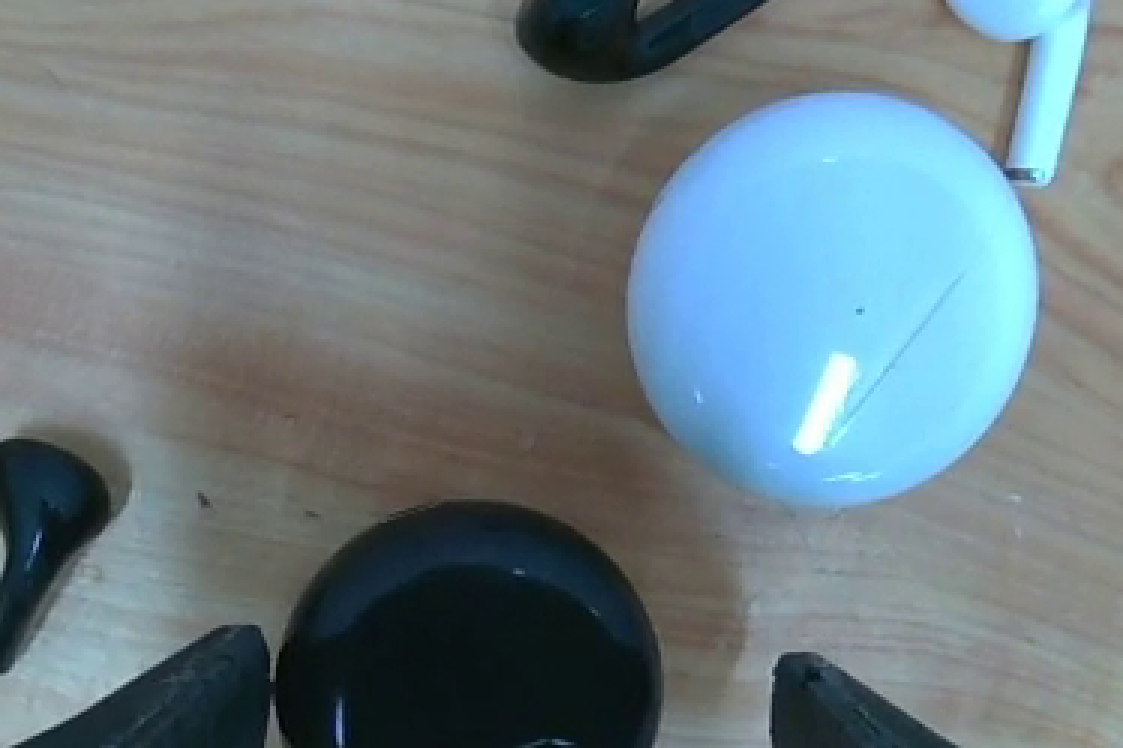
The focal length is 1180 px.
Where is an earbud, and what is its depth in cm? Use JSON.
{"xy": [581, 31], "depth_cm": 13.4}
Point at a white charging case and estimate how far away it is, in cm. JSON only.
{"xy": [836, 265], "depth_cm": 13.4}
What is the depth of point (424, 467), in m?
0.156
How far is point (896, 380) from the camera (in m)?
0.139
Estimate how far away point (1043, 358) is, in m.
0.159
